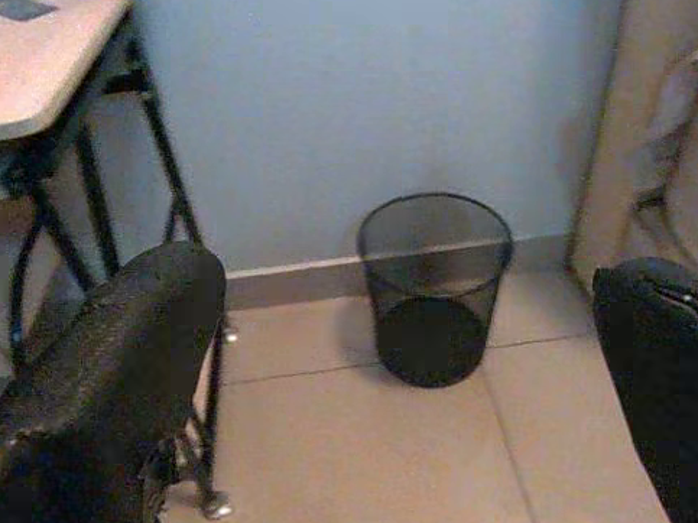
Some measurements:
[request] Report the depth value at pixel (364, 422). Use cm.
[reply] 98.3
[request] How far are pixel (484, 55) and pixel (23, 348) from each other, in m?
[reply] 0.797
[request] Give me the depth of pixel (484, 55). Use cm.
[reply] 90.2
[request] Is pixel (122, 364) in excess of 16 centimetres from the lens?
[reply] No
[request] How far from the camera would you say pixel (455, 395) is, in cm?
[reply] 100.5
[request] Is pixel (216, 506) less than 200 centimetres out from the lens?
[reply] Yes
